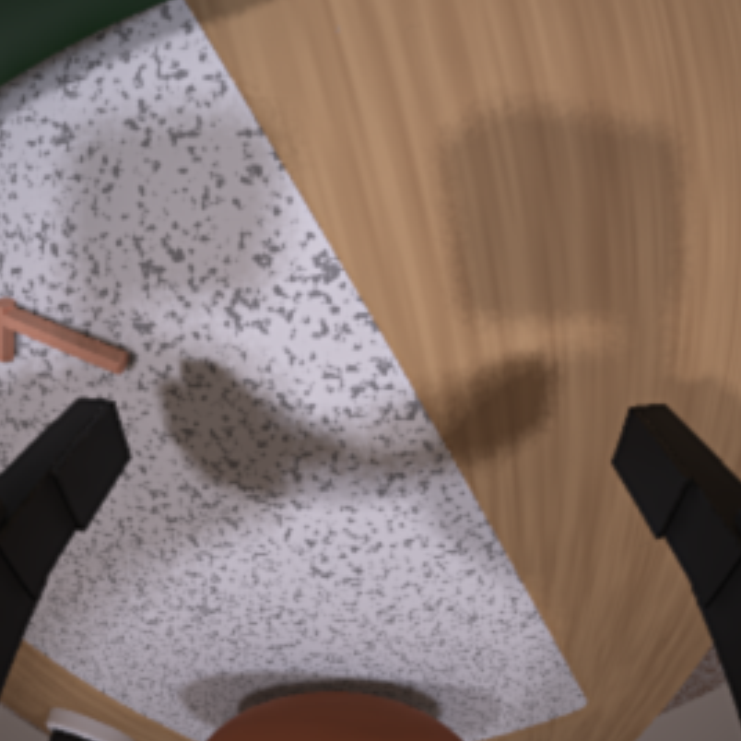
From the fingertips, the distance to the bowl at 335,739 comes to 0.168 m.
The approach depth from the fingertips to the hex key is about 0.027 m.
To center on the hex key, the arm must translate left.
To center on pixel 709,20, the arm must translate right.
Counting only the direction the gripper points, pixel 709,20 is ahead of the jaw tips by 0.039 m.
